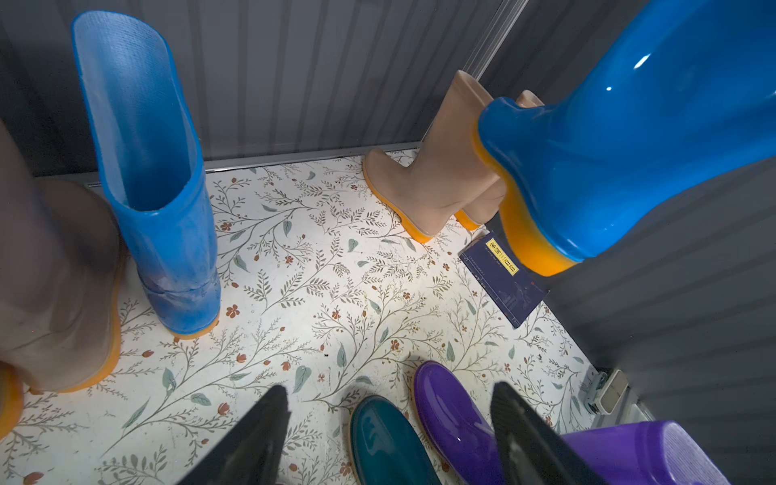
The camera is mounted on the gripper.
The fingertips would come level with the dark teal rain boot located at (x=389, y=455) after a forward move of 11.3 cm.
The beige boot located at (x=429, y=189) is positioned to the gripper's right.
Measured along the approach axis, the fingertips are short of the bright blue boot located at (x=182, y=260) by 9.3 cm.
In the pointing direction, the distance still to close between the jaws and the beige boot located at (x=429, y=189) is 43.2 cm.
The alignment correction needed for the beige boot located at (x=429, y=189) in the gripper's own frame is 7.9 cm right and 6.0 cm down.
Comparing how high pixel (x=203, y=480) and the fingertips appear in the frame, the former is lower.
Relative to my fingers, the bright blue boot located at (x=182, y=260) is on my left.
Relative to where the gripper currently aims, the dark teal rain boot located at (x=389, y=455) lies 0.2 cm right and 26.0 cm down.
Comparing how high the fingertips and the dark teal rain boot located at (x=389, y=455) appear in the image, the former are higher.
